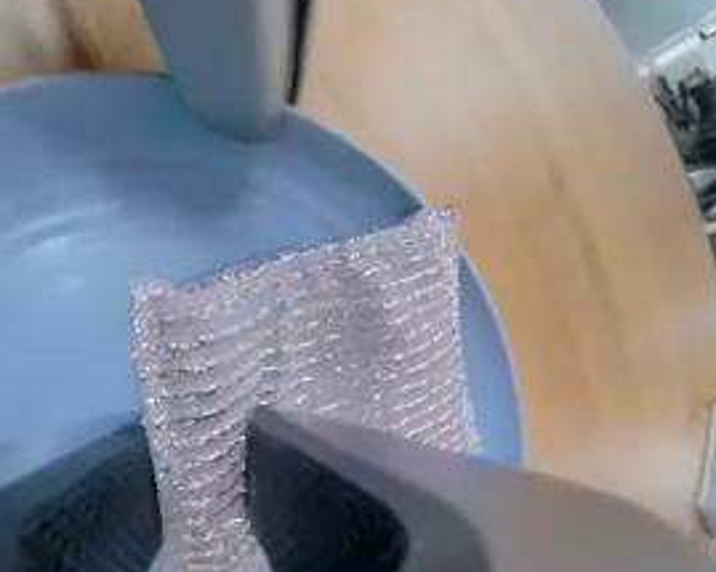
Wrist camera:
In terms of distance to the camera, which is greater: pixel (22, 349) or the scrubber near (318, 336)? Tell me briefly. The scrubber near (318, 336).
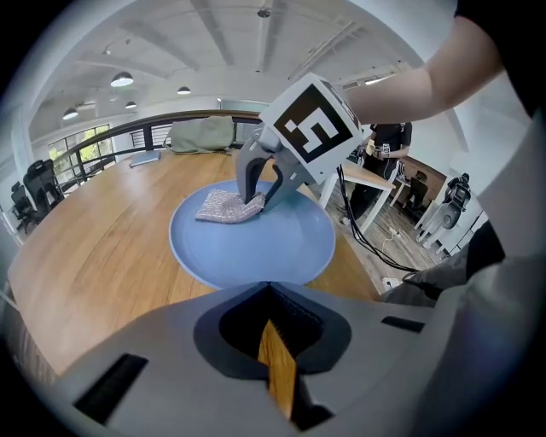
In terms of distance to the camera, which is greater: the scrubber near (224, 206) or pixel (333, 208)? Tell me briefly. Pixel (333, 208).
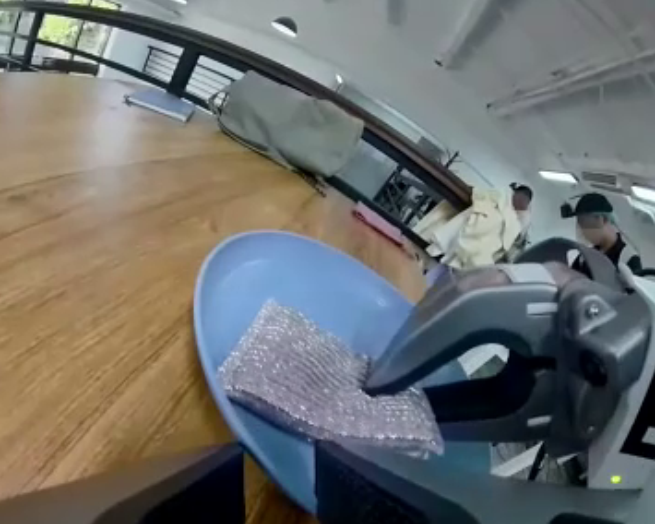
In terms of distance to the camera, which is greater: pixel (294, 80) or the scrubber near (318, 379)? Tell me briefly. Pixel (294, 80).
